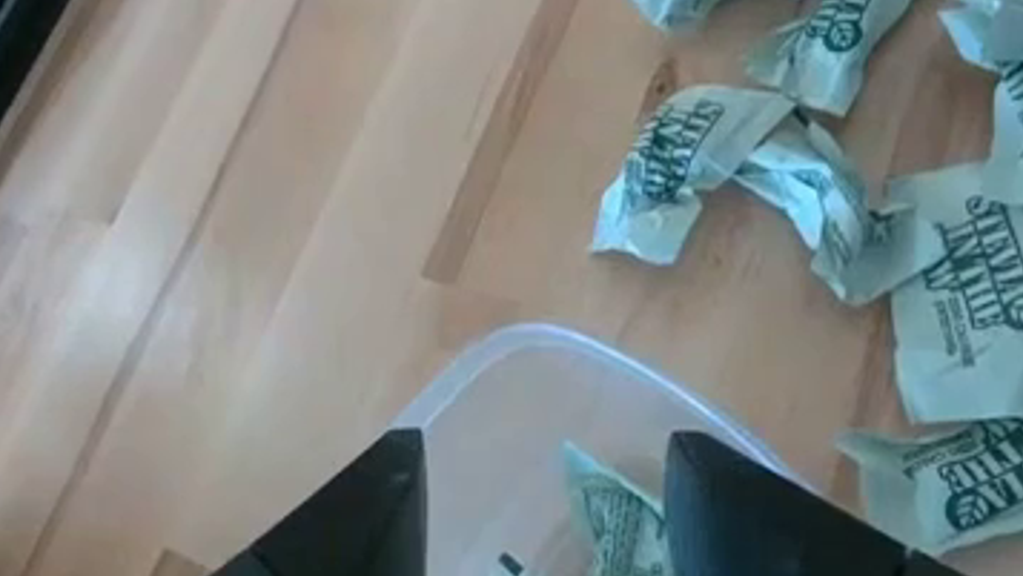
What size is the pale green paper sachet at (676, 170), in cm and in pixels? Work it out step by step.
Real span ≈ 4.8 cm
Edge pixels: (614, 251), (739, 90)
Span in pixels = √((739 - 614)² + (251 - 90)²) = 204 px
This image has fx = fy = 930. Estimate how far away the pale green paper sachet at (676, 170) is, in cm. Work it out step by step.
Distance from the camera = focal length · real span / span in pixels = 930 · 4.8 / 204 = 21.9 cm
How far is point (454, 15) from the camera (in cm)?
28.9
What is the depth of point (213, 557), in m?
0.254
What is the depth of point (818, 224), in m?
0.198
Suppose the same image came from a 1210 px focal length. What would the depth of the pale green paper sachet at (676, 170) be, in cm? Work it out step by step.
Distance from the camera = focal length · real span / span in pixels = 1210 · 4.8 / 204 = 28.5 cm
